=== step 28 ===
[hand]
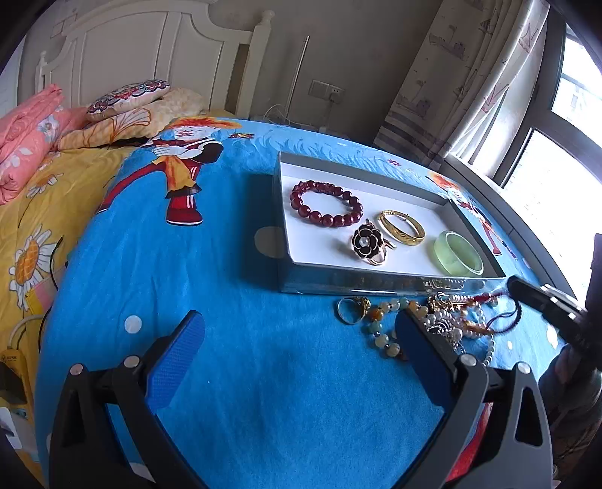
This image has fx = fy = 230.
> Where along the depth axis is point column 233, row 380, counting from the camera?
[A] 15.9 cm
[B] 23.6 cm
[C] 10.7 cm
C
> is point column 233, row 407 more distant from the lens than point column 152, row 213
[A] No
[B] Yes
A
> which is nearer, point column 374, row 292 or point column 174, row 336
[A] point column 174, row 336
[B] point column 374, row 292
A
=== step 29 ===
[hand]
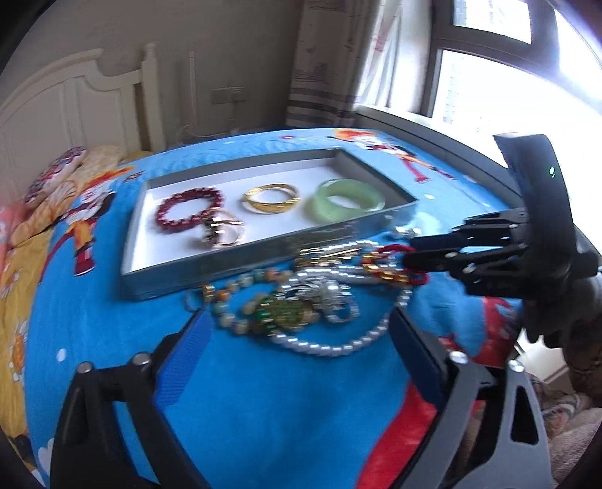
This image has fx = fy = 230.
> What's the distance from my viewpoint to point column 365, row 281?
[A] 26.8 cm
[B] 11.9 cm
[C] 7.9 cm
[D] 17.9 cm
D
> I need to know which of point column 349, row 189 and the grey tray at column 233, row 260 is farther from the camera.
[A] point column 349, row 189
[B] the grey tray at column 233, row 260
A
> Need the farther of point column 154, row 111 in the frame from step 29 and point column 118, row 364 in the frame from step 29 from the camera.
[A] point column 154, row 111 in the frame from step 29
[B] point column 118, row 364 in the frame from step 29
A
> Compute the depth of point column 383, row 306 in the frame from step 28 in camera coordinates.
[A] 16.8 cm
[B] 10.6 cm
A
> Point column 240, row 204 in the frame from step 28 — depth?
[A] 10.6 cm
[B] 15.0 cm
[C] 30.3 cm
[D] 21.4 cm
D
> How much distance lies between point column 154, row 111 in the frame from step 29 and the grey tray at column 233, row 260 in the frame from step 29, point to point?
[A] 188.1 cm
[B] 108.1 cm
B
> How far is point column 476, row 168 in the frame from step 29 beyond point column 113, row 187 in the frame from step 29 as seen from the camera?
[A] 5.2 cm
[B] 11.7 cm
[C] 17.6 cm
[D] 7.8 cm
B
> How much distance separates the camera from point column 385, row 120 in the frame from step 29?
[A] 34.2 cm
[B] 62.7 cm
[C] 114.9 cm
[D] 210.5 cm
B
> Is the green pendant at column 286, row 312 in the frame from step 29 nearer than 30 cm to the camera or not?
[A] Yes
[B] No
A
